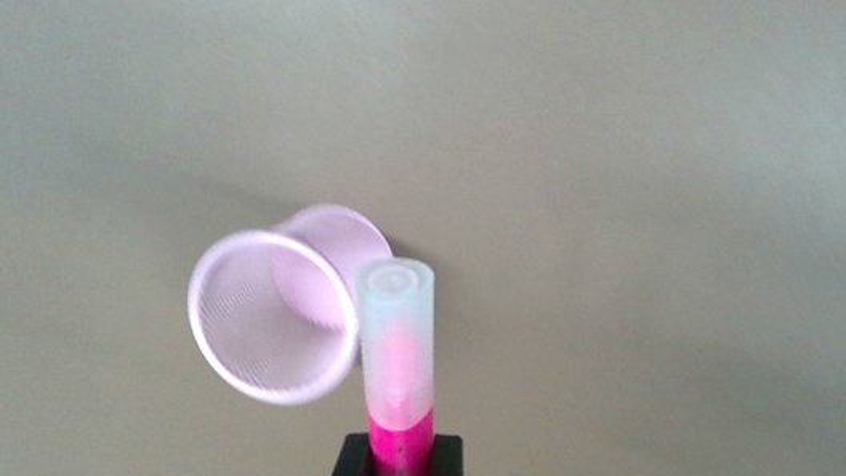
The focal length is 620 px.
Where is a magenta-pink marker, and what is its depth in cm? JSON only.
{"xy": [394, 287], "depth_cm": 12.0}
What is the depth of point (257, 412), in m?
0.446
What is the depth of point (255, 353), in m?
0.351
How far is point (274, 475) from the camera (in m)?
0.458
